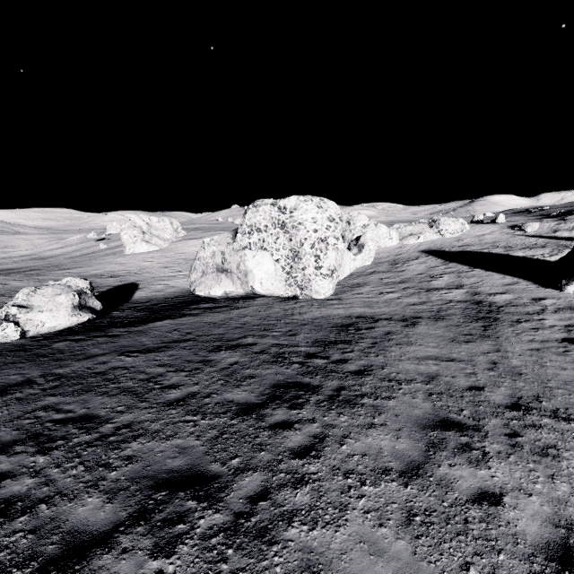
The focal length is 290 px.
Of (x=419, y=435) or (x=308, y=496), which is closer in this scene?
(x=308, y=496)

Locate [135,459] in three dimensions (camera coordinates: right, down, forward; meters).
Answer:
(-3.17, 3.62, 6.02)

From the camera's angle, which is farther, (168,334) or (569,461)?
(168,334)

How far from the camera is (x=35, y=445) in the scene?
6539mm

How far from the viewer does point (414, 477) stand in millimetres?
5414

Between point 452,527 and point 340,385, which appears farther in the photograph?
point 340,385

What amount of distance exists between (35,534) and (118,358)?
774cm

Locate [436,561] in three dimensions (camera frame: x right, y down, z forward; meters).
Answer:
(2.09, 3.84, 4.01)

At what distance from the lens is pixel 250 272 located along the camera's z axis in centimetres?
1988

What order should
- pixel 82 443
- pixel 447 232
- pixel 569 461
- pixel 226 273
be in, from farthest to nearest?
pixel 447 232, pixel 226 273, pixel 82 443, pixel 569 461

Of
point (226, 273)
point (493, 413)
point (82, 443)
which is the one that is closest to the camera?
point (82, 443)

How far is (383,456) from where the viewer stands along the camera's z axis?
234 inches

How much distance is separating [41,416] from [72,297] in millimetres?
11910

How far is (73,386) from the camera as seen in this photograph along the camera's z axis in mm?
9336

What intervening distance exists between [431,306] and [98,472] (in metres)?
17.0

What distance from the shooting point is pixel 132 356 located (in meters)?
11.8

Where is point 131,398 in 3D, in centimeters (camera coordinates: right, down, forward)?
(-458, 329, 845)

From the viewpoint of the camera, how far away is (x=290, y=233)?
762 inches

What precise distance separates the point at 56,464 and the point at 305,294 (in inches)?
648

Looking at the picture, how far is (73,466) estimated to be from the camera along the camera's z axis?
586 centimetres

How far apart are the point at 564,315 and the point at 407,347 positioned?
9693mm

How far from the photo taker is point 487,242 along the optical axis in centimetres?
3197

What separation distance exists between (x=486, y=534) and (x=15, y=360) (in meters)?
16.1
